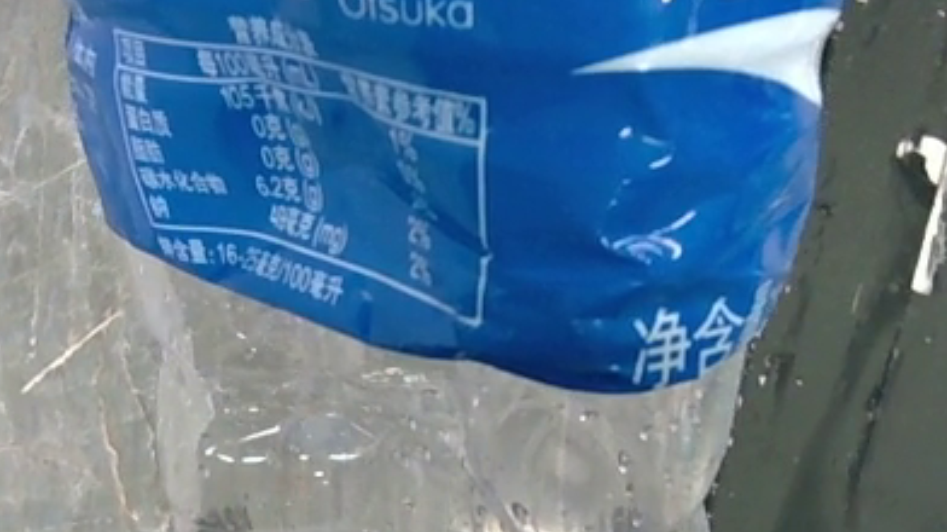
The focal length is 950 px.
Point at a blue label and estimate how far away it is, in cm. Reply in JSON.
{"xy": [448, 85], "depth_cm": 6.3}
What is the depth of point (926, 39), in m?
0.413
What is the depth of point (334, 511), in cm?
9.9
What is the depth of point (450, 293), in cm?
7.1
